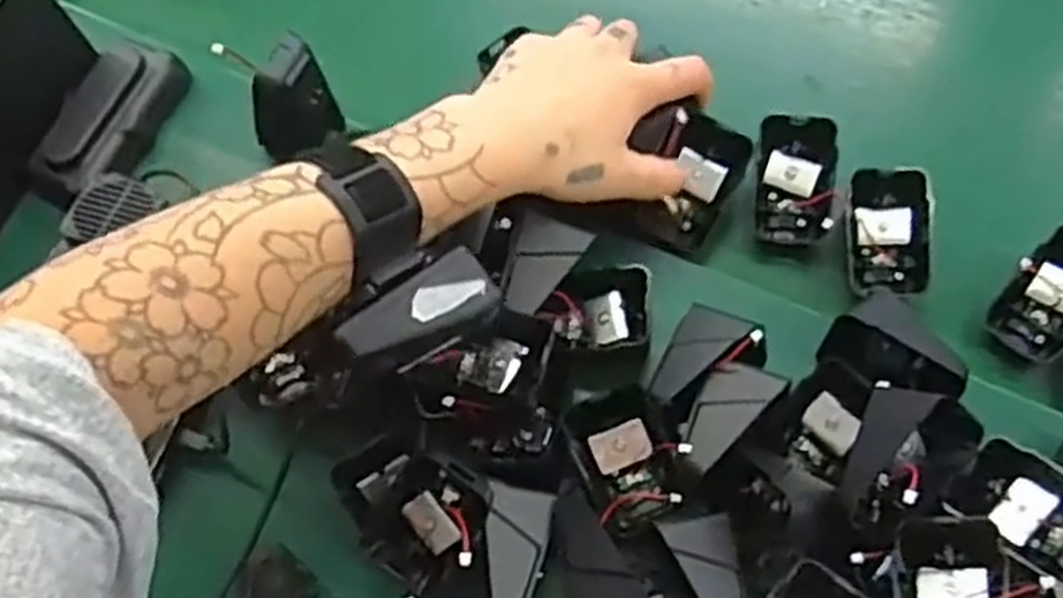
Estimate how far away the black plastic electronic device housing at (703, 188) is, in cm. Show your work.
Opposite edges: (725, 125), (654, 240)
Physical size ≈ 7.6 cm
Apparent size = √((725 − 654)² + (240 − 125)²) = 135 px
Focal length ≈ 930 px
Depth = focal length × physical size ÷ apparent size = 930 × 7.6 ÷ 135 = 52.4 cm
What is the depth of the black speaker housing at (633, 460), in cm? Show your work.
Opposite edges: (591, 396), (655, 519)
Physical size ≈ 6.8 cm
Apparent size = √((655 − 591)² + (519 − 396)²) = 139 px
Depth = focal length × physical size ÷ apparent size = 930 × 6.8 ÷ 139 = 45.5 cm
